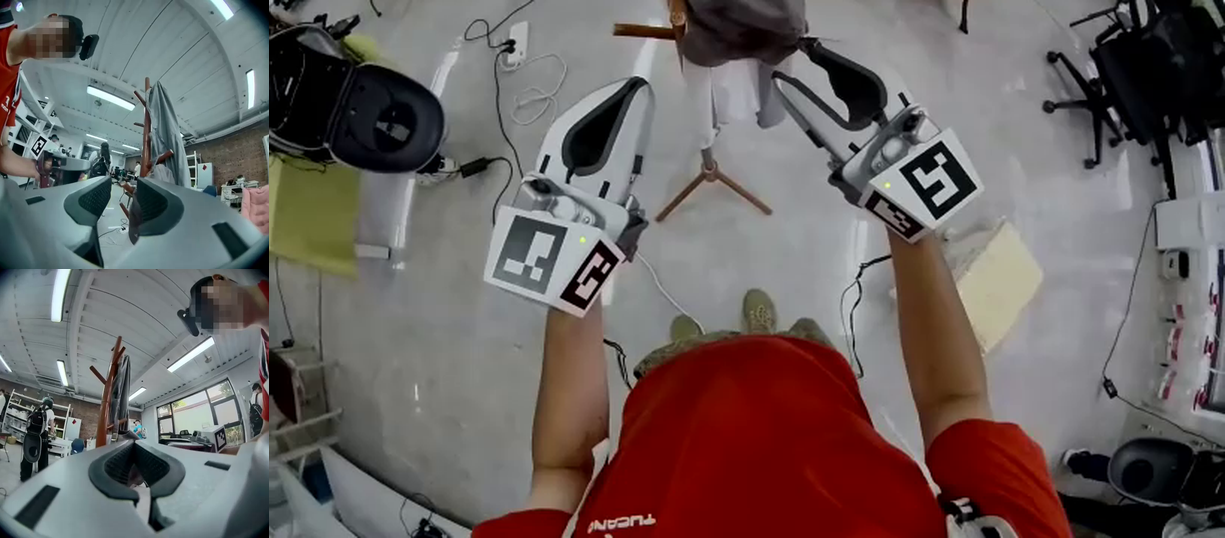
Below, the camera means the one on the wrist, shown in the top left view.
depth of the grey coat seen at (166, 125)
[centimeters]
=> Roughly 26.7 centimeters
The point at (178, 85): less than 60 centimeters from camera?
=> No
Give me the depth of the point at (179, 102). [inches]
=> Roughly 75.2 inches
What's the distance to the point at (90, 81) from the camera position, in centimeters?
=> Roughly 154.2 centimeters
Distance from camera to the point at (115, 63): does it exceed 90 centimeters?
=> Yes
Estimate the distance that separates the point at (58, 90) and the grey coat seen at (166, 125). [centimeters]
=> Roughly 312.5 centimeters
